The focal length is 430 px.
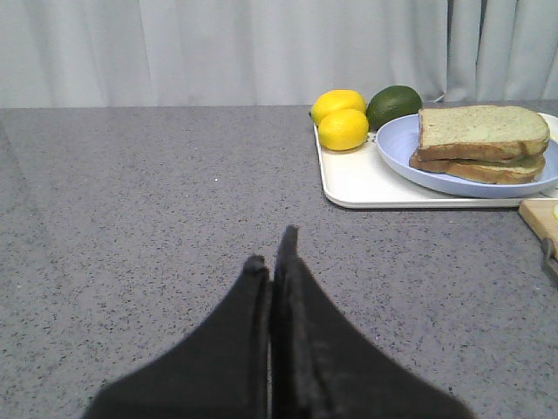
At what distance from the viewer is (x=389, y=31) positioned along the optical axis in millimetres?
724

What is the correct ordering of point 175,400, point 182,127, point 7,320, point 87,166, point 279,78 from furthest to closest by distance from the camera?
point 279,78, point 182,127, point 87,166, point 7,320, point 175,400

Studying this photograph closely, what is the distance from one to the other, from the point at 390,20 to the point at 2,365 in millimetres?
690

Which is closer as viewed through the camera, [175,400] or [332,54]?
[175,400]

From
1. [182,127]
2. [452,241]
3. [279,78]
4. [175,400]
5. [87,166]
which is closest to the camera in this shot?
[175,400]

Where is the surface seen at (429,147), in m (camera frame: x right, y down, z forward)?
(0.175, -0.049, 0.503)

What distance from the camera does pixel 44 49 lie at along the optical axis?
28.88 inches

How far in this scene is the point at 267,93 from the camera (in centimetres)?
77.6

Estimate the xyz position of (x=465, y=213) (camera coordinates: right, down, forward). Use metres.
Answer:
(0.203, 0.025, 0.471)

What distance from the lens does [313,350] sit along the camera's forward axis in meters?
0.073

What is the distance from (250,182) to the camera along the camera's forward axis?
53.9 centimetres

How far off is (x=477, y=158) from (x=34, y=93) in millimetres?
739

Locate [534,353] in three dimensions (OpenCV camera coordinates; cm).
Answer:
(18.5, 11.8, 31.2)

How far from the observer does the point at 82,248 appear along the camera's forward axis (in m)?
0.431

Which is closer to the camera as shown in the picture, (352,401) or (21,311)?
(352,401)

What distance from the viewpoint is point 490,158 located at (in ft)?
1.622

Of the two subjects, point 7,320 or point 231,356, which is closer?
point 231,356

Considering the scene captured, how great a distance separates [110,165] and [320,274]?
0.352 metres

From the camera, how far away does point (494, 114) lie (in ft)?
1.783

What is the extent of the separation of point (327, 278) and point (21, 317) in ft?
0.846

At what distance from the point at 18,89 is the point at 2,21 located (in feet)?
0.386

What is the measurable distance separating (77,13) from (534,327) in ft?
2.463

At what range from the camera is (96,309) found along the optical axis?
360 millimetres
